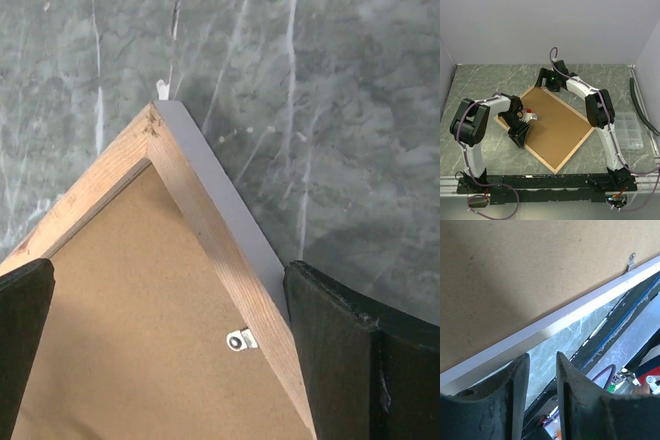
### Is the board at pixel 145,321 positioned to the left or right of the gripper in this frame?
left

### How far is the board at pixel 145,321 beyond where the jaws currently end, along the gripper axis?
about 0.7 cm

